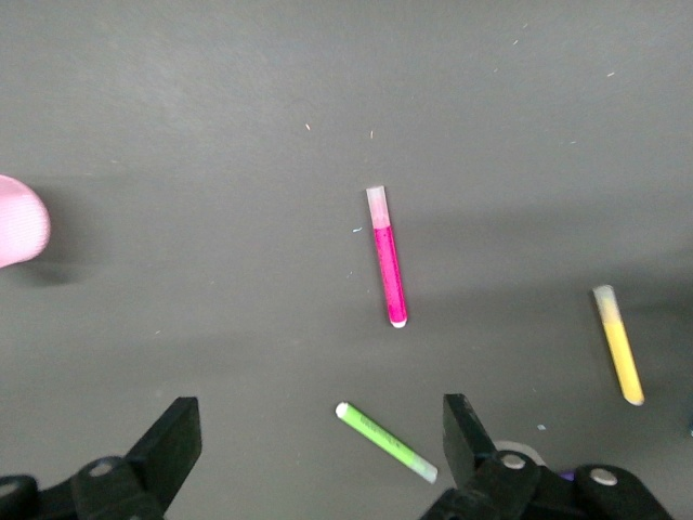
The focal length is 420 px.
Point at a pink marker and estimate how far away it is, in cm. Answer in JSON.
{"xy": [376, 194], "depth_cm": 36.6}
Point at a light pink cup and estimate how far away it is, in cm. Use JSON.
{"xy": [25, 222], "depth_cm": 36.4}
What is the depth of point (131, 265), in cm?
39.2
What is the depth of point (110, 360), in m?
0.42
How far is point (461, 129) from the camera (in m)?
0.35
